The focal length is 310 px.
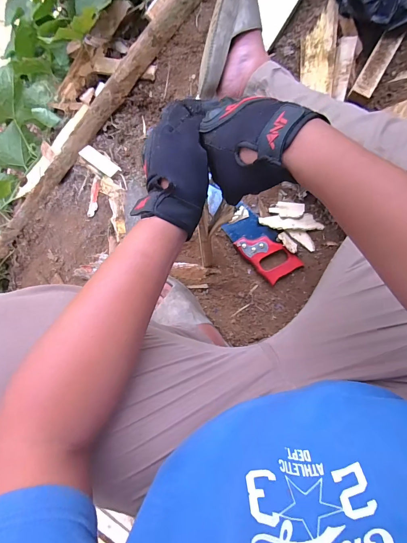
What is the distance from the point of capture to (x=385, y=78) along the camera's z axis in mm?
686

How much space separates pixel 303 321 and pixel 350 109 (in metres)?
0.403

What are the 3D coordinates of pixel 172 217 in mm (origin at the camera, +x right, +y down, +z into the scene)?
(-31, -54, 312)

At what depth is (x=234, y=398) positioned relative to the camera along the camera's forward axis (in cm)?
37.2

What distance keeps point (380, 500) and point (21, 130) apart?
1.238 metres

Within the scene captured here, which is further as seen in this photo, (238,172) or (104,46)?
(104,46)

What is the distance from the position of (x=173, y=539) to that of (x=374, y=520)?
0.134m

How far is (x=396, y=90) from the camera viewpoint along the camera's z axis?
68.7 cm

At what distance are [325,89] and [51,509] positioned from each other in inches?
33.17

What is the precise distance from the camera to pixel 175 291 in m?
0.686

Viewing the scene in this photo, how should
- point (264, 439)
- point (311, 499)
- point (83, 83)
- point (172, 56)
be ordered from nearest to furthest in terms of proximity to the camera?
point (311, 499) < point (264, 439) < point (172, 56) < point (83, 83)

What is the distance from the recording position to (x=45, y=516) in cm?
19.6

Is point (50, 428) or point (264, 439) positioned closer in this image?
point (50, 428)

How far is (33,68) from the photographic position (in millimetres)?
945

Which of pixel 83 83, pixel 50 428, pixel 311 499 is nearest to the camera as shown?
pixel 311 499

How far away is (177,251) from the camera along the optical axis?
0.330 meters

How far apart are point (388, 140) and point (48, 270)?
859 mm

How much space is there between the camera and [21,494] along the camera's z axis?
202 millimetres

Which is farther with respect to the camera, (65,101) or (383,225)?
(65,101)

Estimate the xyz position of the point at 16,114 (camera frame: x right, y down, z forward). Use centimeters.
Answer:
(-58.1, -48.7, 98.3)

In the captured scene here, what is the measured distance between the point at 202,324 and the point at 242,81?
0.511m

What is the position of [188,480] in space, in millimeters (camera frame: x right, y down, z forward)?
(-12, 175, 253)

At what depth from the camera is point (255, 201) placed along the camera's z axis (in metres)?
0.718
